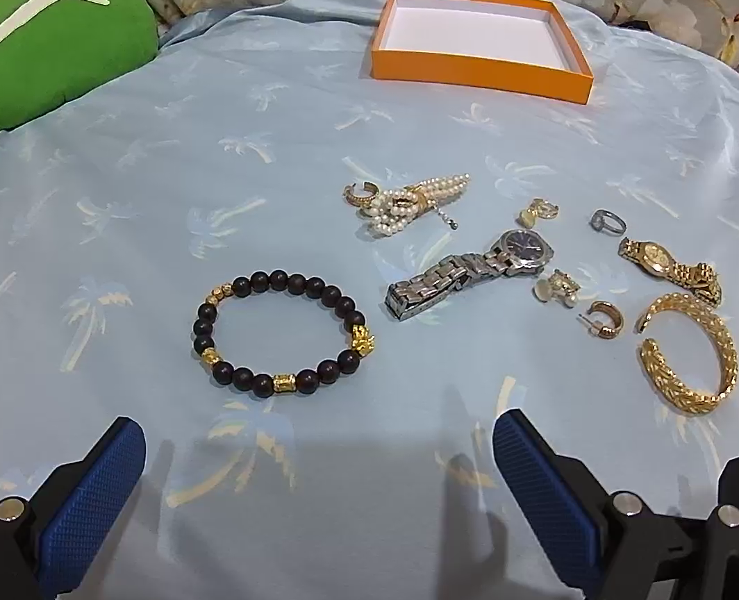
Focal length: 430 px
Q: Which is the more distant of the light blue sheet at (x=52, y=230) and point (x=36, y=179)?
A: point (x=36, y=179)
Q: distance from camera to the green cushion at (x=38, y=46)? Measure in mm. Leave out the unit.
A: 347
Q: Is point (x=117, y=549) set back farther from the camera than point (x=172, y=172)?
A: No.
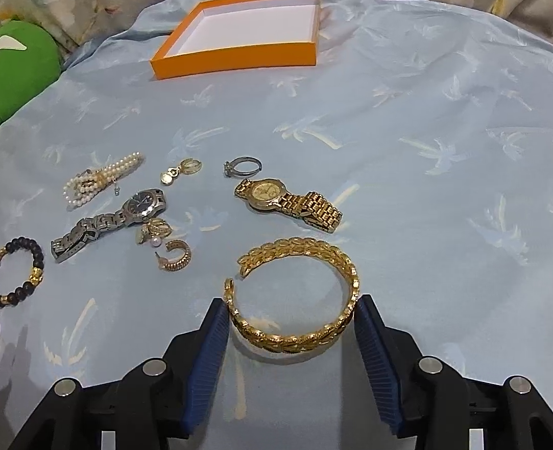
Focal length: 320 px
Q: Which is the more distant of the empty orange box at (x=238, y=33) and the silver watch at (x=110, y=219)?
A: empty orange box
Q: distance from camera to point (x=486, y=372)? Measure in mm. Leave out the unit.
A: 101
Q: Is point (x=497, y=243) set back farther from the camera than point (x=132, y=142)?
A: No.
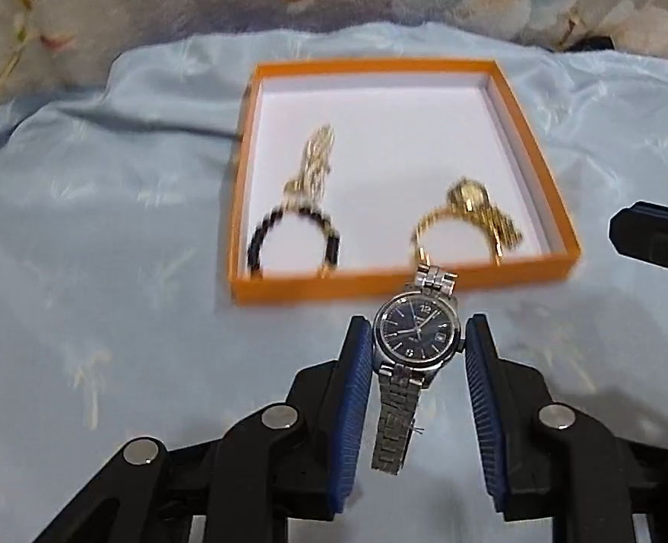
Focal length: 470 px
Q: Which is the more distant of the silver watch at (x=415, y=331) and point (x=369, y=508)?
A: point (x=369, y=508)
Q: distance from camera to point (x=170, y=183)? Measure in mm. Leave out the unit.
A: 345
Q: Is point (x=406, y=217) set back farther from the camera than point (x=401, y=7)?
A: No.
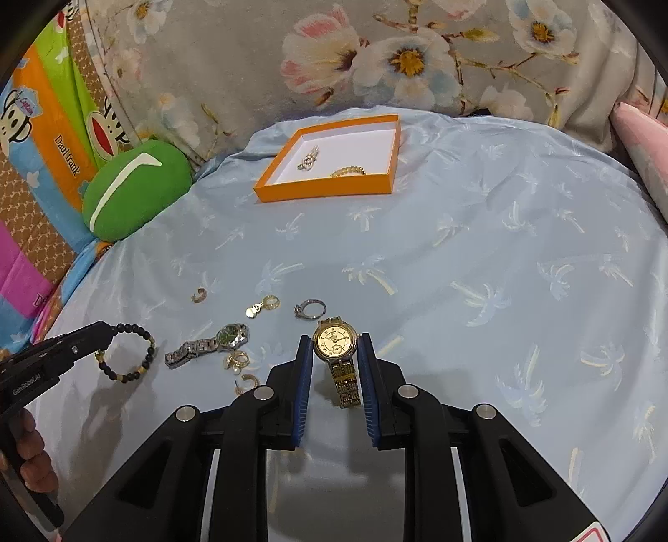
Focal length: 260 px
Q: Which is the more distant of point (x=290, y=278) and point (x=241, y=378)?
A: point (x=290, y=278)
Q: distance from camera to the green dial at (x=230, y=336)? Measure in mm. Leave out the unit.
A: 193
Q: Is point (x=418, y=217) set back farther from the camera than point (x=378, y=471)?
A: Yes.
